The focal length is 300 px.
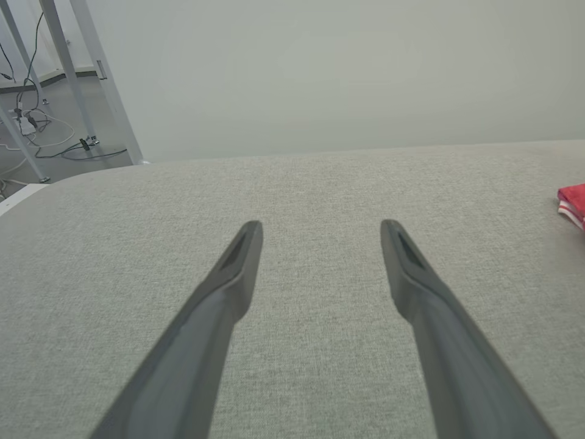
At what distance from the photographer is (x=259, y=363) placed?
0.598 ft

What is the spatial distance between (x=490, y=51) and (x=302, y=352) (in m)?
0.644

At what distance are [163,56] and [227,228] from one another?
0.456m

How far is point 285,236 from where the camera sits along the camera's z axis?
0.264m

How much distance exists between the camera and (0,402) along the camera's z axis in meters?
0.177

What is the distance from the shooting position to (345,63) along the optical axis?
1.801ft

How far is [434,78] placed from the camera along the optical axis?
55.9 centimetres

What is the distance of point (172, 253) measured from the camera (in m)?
0.261

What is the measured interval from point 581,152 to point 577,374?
367mm

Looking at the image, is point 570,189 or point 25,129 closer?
point 570,189

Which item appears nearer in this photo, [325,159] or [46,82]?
[325,159]

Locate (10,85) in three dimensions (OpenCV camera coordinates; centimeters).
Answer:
(-199.7, -94.8, 206.8)

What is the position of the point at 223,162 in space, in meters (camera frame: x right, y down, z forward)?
(-0.095, -0.080, 0.414)

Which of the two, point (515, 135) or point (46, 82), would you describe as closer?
point (515, 135)

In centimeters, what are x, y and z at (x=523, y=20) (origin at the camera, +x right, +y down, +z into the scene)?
(42.1, -36.4, 49.0)

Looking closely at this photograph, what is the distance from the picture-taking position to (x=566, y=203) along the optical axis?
10.38 inches

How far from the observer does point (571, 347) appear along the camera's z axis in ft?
0.559

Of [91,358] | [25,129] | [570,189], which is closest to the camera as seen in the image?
[91,358]

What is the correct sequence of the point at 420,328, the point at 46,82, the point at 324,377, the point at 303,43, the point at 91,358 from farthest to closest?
1. the point at 46,82
2. the point at 303,43
3. the point at 91,358
4. the point at 324,377
5. the point at 420,328

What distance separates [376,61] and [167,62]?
397mm

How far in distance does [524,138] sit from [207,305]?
2.650 ft

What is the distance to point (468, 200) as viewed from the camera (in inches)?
11.34

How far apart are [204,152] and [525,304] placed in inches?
25.08
